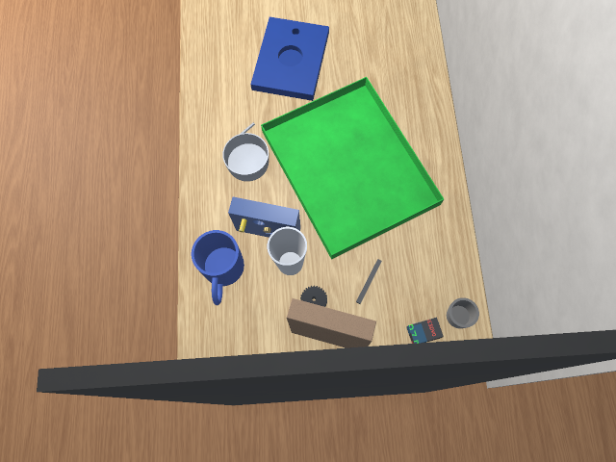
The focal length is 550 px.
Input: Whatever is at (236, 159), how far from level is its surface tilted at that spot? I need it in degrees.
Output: 0 degrees
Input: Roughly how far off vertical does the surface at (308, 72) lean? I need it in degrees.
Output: 90 degrees
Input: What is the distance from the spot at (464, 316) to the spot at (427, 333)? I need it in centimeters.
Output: 7.9 cm
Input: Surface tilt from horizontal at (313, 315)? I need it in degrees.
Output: 0 degrees
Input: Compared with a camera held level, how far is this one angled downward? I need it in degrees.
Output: 72 degrees
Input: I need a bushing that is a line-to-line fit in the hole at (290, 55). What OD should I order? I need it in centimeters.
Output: 5.1 cm
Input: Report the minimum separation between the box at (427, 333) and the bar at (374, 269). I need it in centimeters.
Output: 8.9 cm
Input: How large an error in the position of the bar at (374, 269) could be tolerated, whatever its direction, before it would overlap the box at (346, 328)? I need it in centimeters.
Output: 5.0 cm
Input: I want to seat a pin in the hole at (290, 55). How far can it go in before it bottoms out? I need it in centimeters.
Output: 1.4 cm
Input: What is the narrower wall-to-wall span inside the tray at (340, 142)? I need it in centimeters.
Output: 22.9 cm
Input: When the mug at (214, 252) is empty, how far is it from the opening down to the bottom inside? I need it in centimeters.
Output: 8.6 cm
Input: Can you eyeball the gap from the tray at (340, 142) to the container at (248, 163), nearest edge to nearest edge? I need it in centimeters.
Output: 1.0 cm
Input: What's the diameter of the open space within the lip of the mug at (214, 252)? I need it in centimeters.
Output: 7.0 cm
